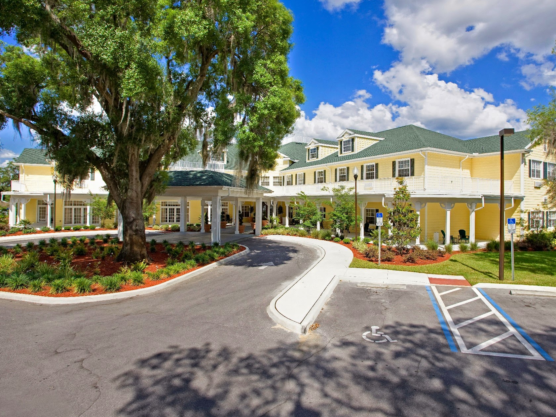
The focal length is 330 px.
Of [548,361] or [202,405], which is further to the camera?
[548,361]

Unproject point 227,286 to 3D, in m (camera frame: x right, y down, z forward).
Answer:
(-1.62, 2.50, 10.67)

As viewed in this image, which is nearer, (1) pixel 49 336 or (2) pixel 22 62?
(1) pixel 49 336

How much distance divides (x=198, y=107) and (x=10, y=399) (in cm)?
1201

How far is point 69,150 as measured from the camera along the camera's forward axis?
37.1 feet

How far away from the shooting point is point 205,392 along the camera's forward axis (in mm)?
4592

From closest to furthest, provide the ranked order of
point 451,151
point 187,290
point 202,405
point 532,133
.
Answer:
point 202,405 < point 187,290 < point 532,133 < point 451,151

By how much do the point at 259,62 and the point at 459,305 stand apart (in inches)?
382

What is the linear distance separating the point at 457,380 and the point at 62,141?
13621mm

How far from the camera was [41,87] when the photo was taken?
497 inches

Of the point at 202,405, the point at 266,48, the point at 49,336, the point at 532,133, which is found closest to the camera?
the point at 202,405

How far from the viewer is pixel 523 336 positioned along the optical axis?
622 cm

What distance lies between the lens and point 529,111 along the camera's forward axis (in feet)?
52.9

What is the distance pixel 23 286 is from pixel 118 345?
584 cm

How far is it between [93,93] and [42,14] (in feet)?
11.4

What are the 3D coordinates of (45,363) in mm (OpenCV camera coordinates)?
(-3709, 2483, 5505)

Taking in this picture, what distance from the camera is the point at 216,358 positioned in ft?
18.3

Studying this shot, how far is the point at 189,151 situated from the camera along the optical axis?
19.6m

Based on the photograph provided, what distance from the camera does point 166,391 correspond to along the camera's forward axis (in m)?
4.62

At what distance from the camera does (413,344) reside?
6023 mm

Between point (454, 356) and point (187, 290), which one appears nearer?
point (454, 356)

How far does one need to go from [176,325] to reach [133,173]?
7.59 meters

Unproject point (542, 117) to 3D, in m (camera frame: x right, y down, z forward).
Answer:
(12.52, -4.29, 14.65)
